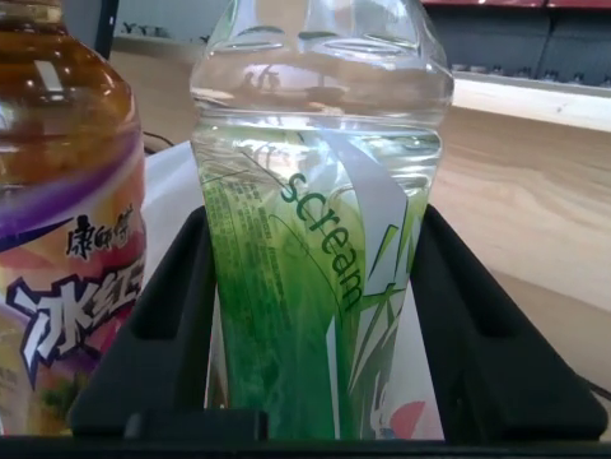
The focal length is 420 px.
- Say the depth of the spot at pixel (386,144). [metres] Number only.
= 0.085
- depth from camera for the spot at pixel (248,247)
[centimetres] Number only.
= 9.4
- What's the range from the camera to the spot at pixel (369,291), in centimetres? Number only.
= 9.7
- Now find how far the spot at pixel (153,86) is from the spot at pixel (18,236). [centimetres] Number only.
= 57.6
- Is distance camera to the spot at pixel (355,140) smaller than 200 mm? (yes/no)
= yes
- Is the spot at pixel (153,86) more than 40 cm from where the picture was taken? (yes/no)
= yes
